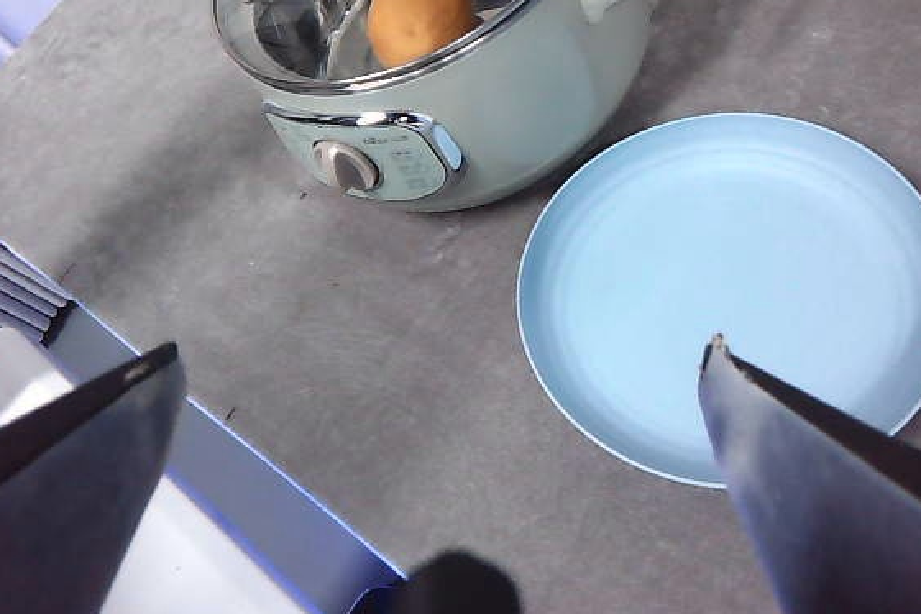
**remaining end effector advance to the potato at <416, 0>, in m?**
Still 0.336 m.

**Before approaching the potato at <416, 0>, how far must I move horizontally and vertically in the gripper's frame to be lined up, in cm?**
Go 1.6 cm to the left and 3.6 cm up.

